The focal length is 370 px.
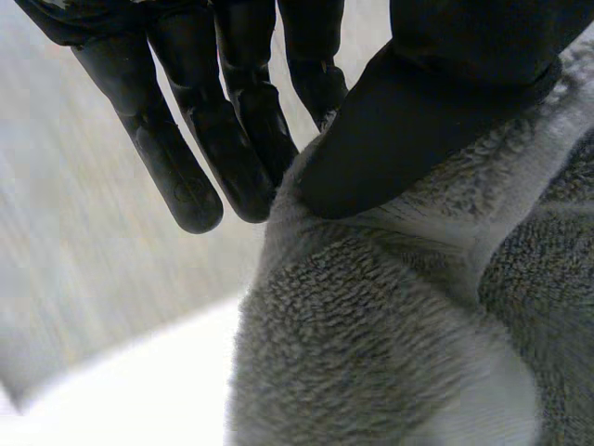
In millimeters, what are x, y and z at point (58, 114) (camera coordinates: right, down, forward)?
(-322, -150, 487)

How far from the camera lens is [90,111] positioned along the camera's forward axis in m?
0.498

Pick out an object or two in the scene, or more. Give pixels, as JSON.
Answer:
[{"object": "towel", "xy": [390, 335]}]

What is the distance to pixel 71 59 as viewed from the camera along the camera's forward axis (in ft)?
1.576

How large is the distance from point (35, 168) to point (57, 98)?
99 mm

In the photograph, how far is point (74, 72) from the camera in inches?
19.03

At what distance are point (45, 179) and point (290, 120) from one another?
1.188ft

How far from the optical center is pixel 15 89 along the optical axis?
46.6cm

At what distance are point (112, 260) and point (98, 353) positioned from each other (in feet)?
0.489

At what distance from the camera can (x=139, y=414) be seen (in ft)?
1.457

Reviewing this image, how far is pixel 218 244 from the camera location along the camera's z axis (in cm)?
58.7

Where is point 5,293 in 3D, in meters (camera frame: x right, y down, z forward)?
(-0.410, 0.094, 0.505)

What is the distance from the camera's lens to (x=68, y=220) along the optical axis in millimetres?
514

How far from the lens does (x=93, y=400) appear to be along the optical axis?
48.3 cm

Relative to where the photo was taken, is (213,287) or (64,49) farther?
(213,287)

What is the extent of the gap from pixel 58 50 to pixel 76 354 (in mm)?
432
